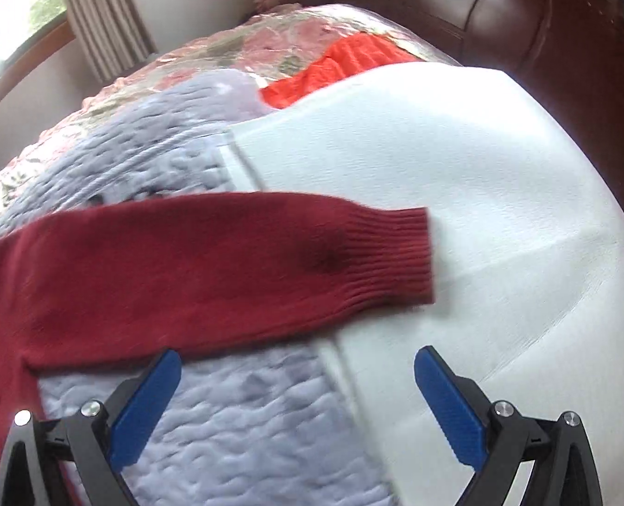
Input: How far from the camera would you say the white sheet at pixel column 482, row 176 is?
Output: Roughly 8.2 inches.
Input: How far from the camera would you say the point at column 177, row 63 is?
Output: Roughly 31.8 inches.
Input: How far from the camera would you say the point at column 261, row 456 is?
Output: Roughly 6.5 inches.
